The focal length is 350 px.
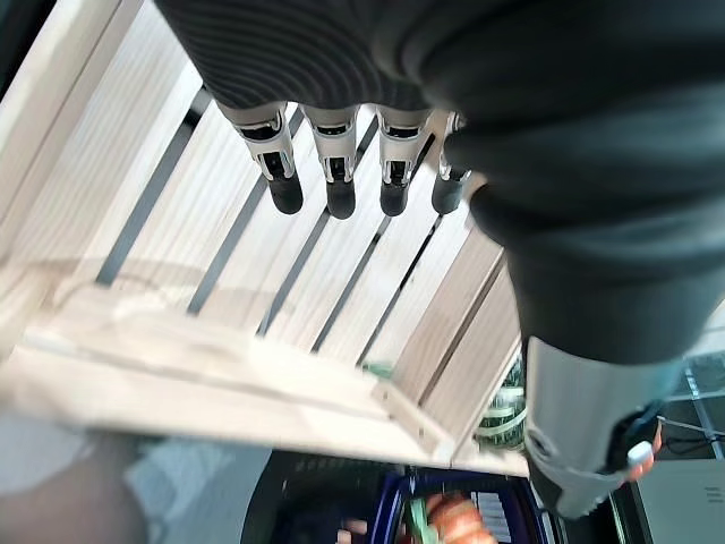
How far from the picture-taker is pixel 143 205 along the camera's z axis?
0.307 metres

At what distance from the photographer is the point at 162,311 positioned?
31.9 centimetres

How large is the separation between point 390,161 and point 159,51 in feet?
0.816

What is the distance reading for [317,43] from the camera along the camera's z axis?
6.5cm

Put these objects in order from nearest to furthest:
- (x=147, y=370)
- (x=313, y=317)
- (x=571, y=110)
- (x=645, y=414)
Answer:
(x=571, y=110)
(x=645, y=414)
(x=147, y=370)
(x=313, y=317)

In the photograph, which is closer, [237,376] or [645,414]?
[645,414]

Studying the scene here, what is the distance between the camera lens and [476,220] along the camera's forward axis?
7.0 cm

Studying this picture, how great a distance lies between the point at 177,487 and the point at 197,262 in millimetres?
536

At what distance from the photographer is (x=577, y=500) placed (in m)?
0.093

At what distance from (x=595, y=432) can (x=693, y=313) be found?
32 mm

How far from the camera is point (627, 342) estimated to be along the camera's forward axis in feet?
0.224

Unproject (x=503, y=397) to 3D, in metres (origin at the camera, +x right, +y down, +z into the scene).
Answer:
(0.172, 0.133, 0.456)

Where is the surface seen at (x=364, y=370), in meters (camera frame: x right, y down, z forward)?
(-0.008, 0.102, 0.472)

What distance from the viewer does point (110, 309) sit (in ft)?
0.915

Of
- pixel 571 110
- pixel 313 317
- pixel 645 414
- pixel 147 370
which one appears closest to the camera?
pixel 571 110

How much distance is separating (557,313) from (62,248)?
352 mm

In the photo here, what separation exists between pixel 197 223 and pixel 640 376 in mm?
348

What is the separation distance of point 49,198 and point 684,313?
0.366 meters

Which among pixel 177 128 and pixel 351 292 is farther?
pixel 351 292

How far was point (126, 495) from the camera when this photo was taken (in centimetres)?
60.0

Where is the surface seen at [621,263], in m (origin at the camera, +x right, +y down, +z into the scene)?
(0.041, -0.005, 0.057)

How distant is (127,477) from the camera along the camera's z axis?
60.8 cm
